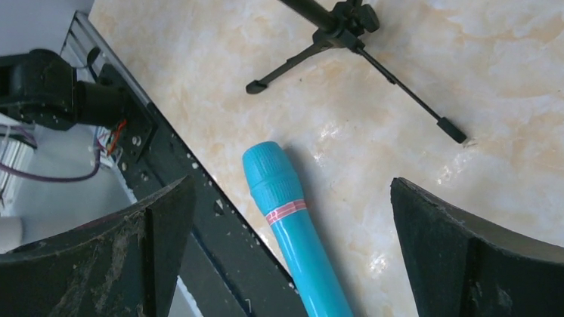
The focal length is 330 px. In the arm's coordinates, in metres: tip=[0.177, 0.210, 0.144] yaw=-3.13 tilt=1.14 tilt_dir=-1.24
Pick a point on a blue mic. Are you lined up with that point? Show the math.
Blue mic: at (295, 241)
Spot straight below the gripper: (391, 187)
Error right in the image ≈ -0.072 m
Error up in the image ≈ -0.044 m
Image right, in the arm's axes = (cos(yaw), sin(yaw)) = (cos(-3.13), sin(-3.13)) = (-1.000, -0.012)
Image up, in the arm's axes = (-sin(yaw), cos(yaw)) = (0.012, -1.000)
Move = error right × image right + error up × image up = -0.072 × (-1.000, -0.012) + (-0.044) × (0.012, -1.000) = (0.071, 0.045) m
Goal = tip + move = (0.177, 0.210) + (0.071, 0.045) = (0.248, 0.255) m
Length of the move = √(0.071² + 0.045²) = 0.084 m
Lined up (within 0.02 m)? 0.084 ≥ 0.02, so no
